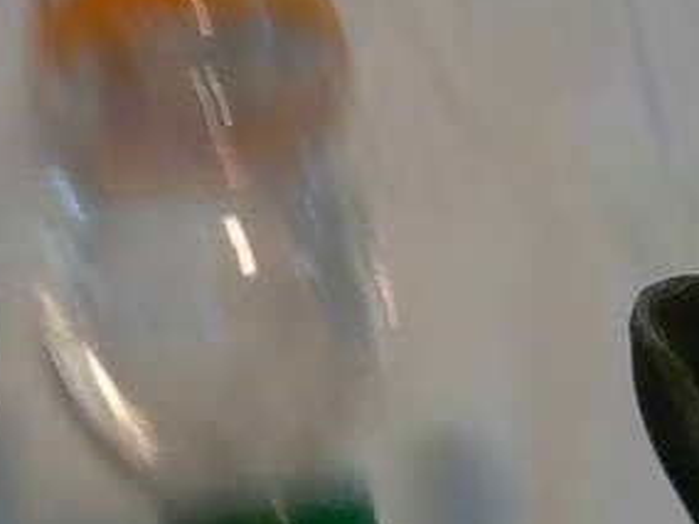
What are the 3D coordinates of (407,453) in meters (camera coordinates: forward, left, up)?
(0.167, -0.009, -0.031)

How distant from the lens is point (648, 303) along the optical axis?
4.04 inches

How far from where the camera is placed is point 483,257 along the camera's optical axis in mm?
186

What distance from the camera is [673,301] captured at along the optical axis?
9.9 centimetres

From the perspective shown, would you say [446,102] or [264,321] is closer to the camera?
[264,321]

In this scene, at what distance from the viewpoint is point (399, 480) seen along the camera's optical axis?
0.539ft

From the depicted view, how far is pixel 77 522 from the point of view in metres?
0.148

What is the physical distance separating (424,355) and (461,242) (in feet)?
0.079

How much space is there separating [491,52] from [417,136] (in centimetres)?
2.8

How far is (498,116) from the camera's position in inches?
7.87

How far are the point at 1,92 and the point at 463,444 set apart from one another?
4.03 inches

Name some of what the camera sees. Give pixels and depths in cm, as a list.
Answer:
- bottle (185,126): 17.5 cm

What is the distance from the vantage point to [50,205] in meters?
0.166

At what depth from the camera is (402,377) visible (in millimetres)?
172

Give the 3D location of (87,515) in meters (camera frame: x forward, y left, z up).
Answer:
(0.148, 0.040, -0.038)

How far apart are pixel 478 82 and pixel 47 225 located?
3.57 inches
